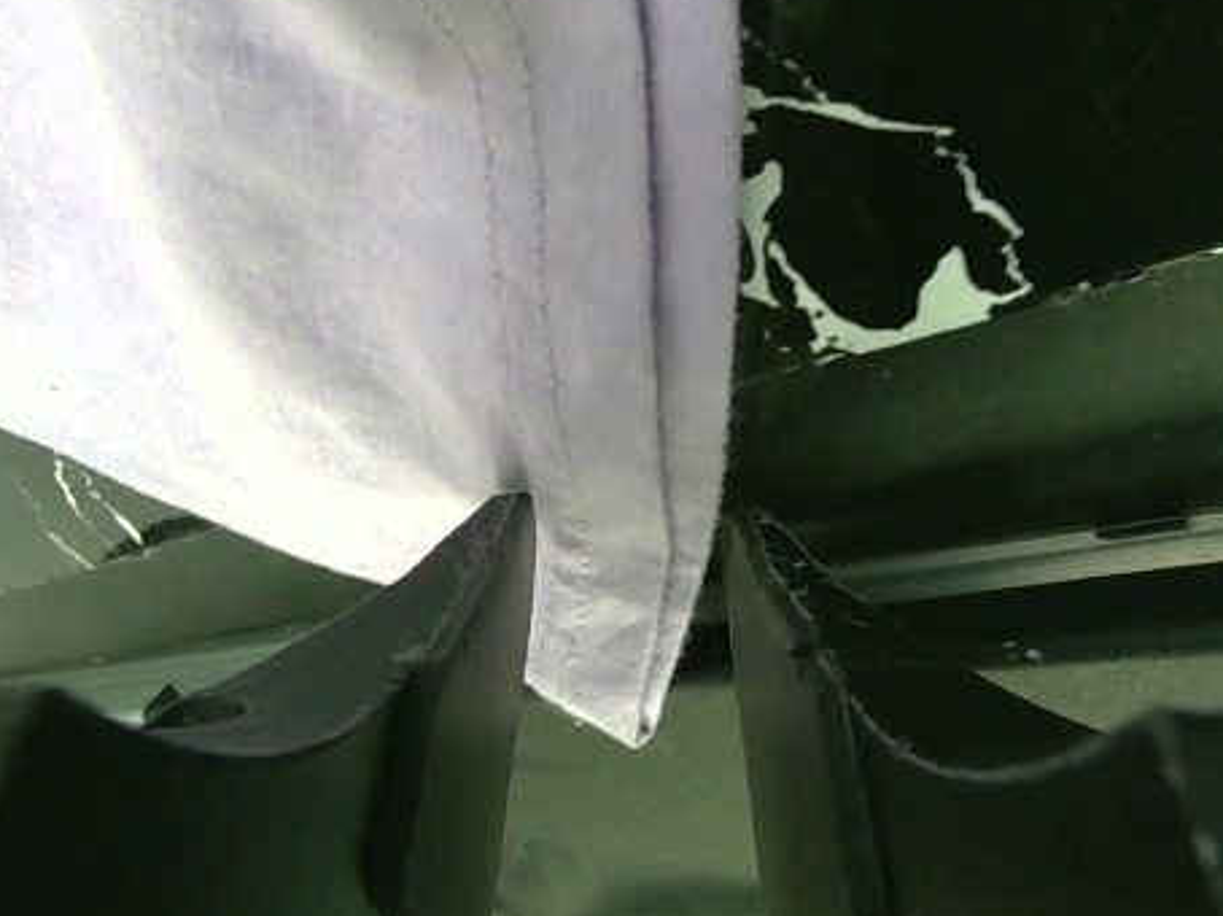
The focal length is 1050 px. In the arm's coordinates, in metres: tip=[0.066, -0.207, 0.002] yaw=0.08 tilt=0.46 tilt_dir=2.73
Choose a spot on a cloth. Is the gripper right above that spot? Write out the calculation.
Cloth: at (254, 106)
Where the gripper would land: (626, 536)
Offset right in the image ≈ -0.042 m
Offset up in the image ≈ 0.060 m
Image right, in the arm's axes = (cos(yaw), sin(yaw)) = (cos(0.08), sin(0.08)) = (0.997, 0.080)
Image up, in the arm's axes = (-sin(yaw), cos(yaw)) = (-0.080, 0.997)
Move = offset right × image right + offset up × image up = -0.042 × (0.997, 0.080) + 0.060 × (-0.080, 0.997) = (-0.047, 0.056) m
Goal = tip + move = (0.066, -0.207) + (-0.047, 0.056) = (0.019, -0.151) m
Distance to move = √((-0.047)² + 0.056²) = 0.073 m
Lined up (within 0.02 m)? 0.073 ≥ 0.02, so no
